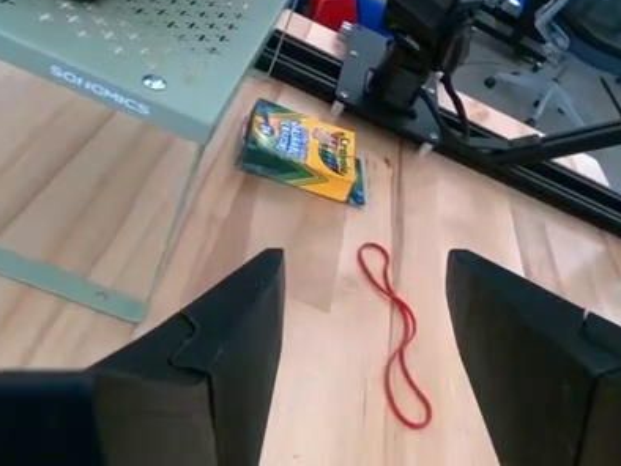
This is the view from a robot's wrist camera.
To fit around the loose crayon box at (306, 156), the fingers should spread 10 centimetres.
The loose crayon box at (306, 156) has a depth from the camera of 44 centimetres.
